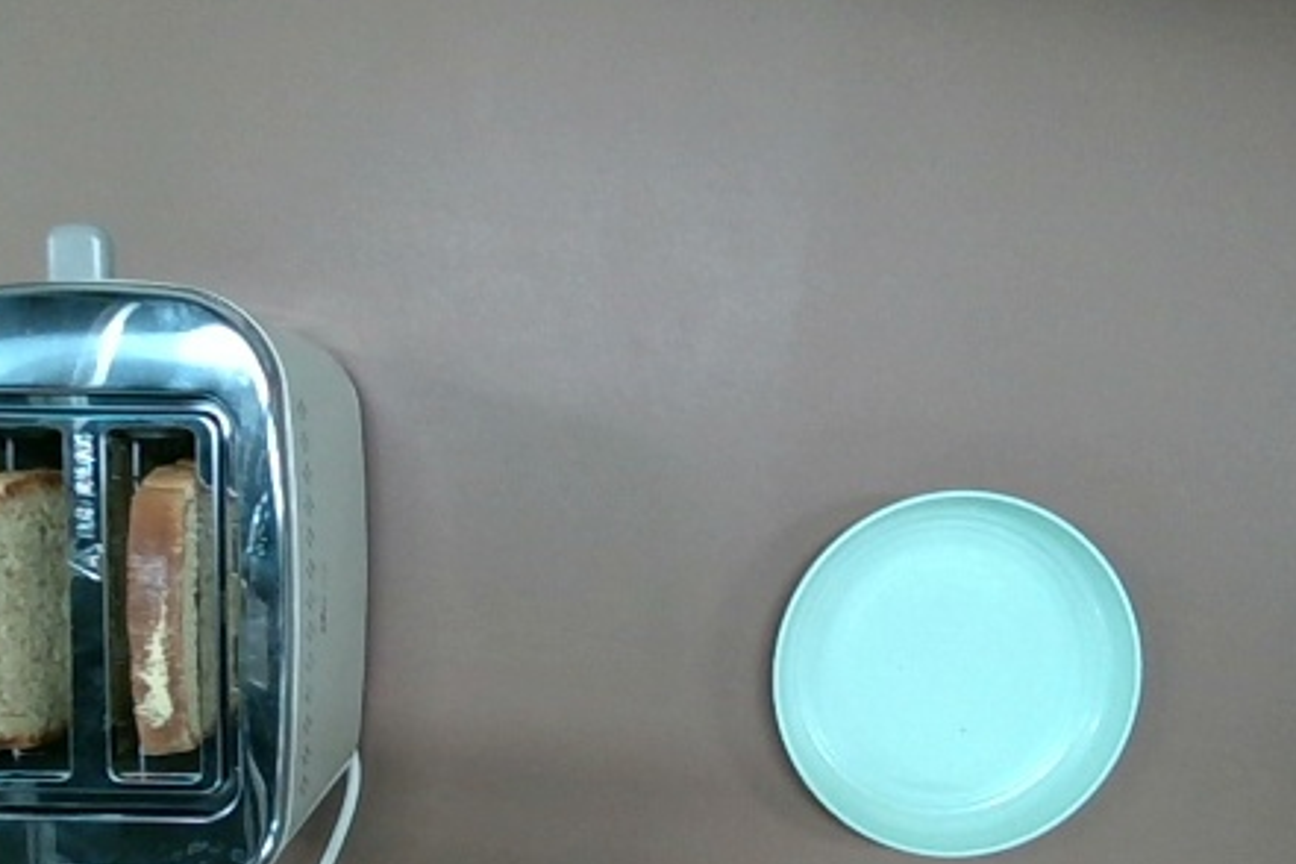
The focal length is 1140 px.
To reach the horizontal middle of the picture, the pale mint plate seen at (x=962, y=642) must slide left.
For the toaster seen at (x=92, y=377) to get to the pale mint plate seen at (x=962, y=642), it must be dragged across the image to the right.
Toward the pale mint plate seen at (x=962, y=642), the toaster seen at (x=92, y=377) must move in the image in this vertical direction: down.
